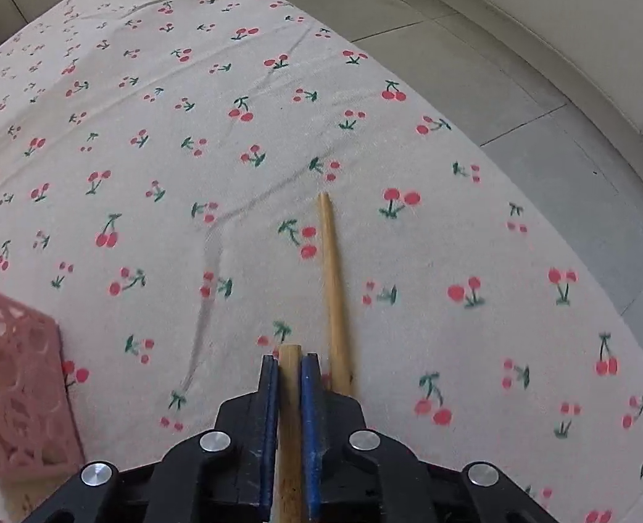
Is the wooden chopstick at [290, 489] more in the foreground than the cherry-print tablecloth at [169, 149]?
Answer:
yep
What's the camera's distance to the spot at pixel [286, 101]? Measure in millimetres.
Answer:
174 mm
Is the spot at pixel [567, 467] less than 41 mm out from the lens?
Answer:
nope
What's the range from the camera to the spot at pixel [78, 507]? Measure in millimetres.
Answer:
49 mm
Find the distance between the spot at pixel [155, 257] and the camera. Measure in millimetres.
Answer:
144 mm
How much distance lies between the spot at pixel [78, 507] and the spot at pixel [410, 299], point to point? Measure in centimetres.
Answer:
11.7 cm
